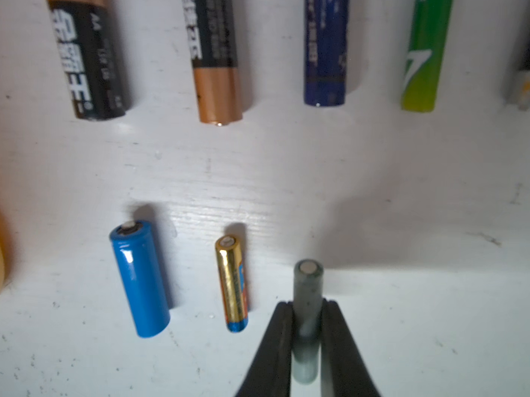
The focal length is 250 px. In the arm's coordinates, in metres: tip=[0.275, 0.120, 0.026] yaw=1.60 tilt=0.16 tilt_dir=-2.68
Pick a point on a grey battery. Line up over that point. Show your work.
Grey battery: at (306, 286)
Going straight down, the gripper lands at: (303, 314)
Error right in the picture ≈ 0.002 m
Error up in the picture ≈ 0.019 m
Picture right, in the arm's axes = (cos(yaw), sin(yaw)) = (cos(1.60), sin(1.60)) = (-0.029, 1.000)
Picture up, in the arm's axes = (-sin(yaw), cos(yaw)) = (-1.000, -0.029)
Move = error right × picture right + error up × picture up = 0.002 × (-0.029, 1.000) + 0.019 × (-1.000, -0.029) = (-0.019, 0.001) m
New position = tip + move = (0.275, 0.120) + (-0.019, 0.001) = (0.256, 0.121) m
Length of the move = √((-0.019)² + 0.001²) = 0.019 m
Lined up to begin with (within 0.02 m)? 0.019 < 0.02, so yes
